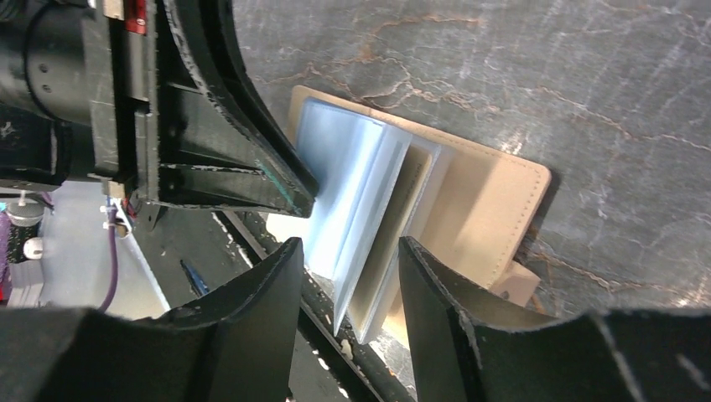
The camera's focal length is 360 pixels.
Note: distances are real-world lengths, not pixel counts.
How far is the spot at (107,23) away from the spot at (506,331)? Round it. -> About 7 inches
How far is the spot at (451,177) away from the spot at (196,291)? Round it. -> About 10 inches
How far is the spot at (432,216) away from the spot at (682,72)? Round it. -> About 4 inches
The spot at (682,72) is how far from the camera? Round it. -> About 5 inches
What is the depth value of the spot at (432,216)? Round it. -> About 7 inches
